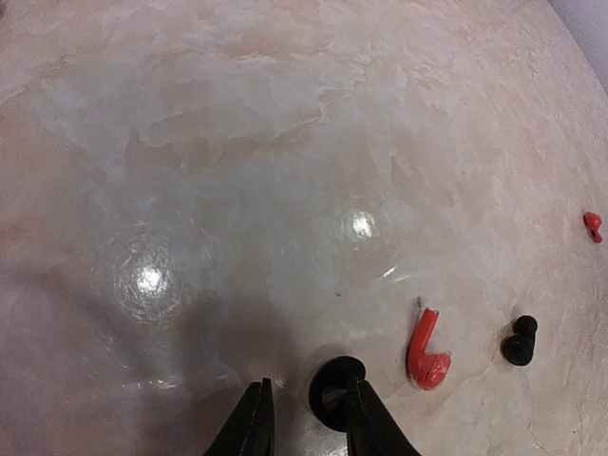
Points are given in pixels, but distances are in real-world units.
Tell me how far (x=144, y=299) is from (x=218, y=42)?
0.374 ft

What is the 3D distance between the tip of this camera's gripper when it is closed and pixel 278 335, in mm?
24

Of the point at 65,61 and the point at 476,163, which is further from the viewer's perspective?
the point at 476,163

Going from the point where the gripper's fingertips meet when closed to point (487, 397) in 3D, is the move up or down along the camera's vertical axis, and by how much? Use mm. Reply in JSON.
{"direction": "down", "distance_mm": 31}

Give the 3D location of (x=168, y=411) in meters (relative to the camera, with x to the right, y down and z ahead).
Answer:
(-0.044, 0.059, 0.091)

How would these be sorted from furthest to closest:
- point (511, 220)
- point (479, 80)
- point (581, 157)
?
point (581, 157) > point (479, 80) > point (511, 220)

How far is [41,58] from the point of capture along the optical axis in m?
0.103

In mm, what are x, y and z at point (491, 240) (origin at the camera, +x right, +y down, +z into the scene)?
(97, 6, 156)

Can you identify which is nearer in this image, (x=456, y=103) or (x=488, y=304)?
(x=488, y=304)

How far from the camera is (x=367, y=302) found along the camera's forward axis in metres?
0.124

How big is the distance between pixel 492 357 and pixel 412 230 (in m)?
0.077

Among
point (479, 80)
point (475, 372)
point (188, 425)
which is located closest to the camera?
point (188, 425)

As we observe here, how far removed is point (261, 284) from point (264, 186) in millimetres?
36

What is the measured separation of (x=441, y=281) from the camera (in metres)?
0.138

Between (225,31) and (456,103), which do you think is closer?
(225,31)

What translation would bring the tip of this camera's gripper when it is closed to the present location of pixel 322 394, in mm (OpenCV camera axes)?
(5, 6, 11)

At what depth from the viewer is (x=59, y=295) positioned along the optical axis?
0.089 m

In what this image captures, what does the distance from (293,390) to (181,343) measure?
1.61 inches

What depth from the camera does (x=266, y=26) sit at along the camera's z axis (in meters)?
0.145

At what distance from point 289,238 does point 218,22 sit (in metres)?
0.110

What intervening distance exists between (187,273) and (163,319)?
0.057ft

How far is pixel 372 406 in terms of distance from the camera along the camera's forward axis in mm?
76

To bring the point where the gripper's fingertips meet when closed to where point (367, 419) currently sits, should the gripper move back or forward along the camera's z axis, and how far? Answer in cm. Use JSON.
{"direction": "back", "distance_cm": 2.4}

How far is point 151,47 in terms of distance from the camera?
0.400 feet

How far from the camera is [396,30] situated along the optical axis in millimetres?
179

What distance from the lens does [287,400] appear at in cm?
10.5

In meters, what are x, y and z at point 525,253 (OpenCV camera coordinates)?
(0.128, 0.014, 0.165)
